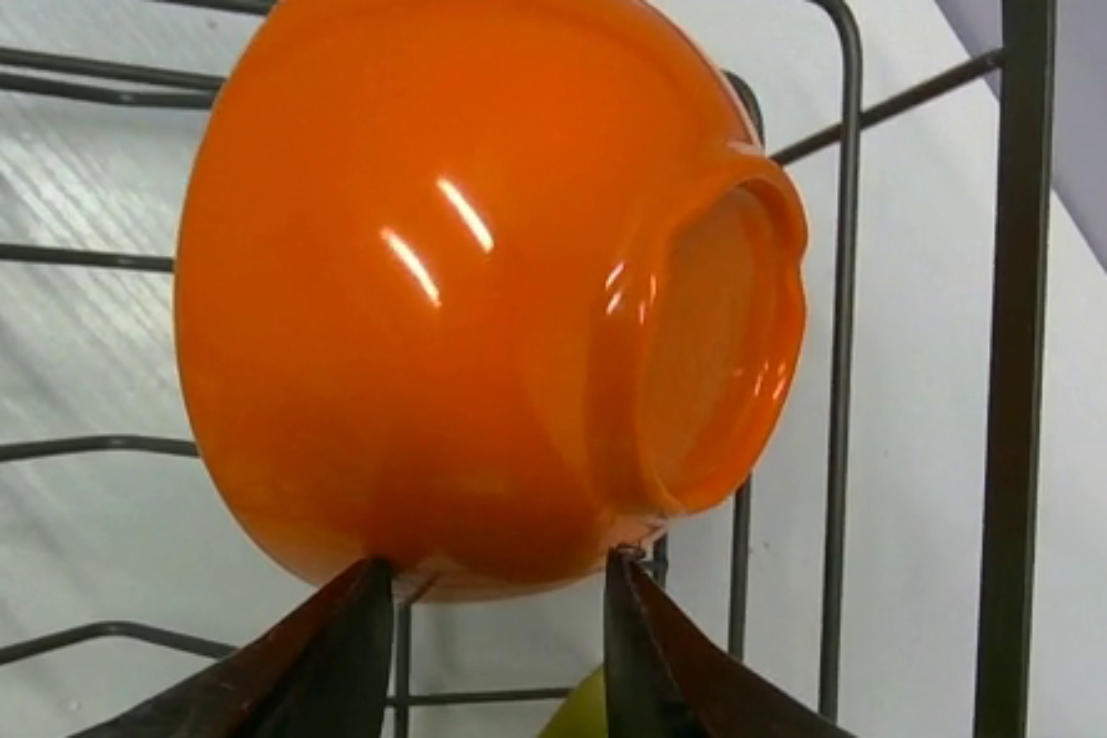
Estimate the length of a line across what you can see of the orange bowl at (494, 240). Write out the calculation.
True span ≈ 9.3 cm
Edges: (180, 226), (803, 305)
Apparent span = √((803 − 180)² + (305 − 226)²) = 628 px
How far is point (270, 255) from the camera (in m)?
0.124
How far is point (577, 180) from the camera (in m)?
0.123
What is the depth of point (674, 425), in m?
0.144
